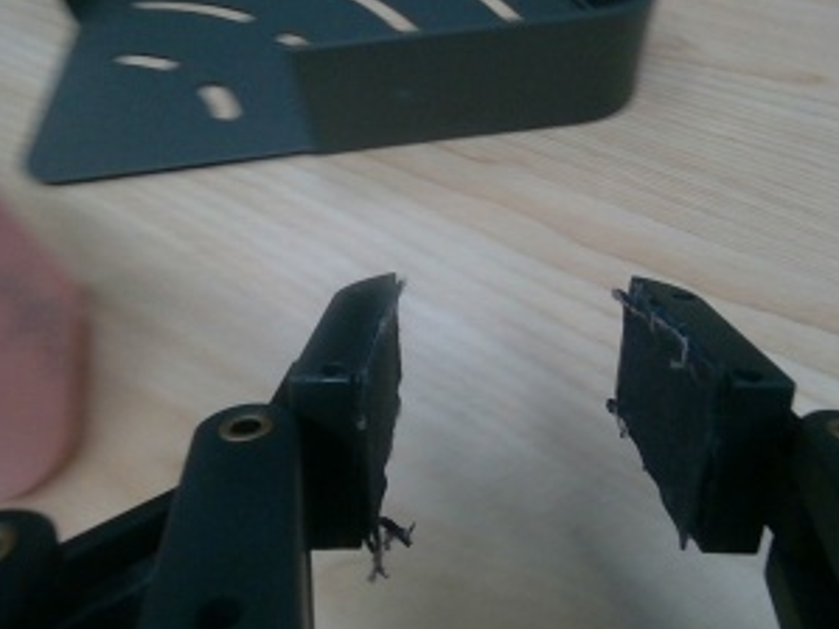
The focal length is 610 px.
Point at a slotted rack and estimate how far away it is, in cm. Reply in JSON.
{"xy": [242, 60], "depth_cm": 23.8}
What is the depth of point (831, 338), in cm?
16.0
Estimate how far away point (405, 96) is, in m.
0.193
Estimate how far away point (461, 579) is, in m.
0.130
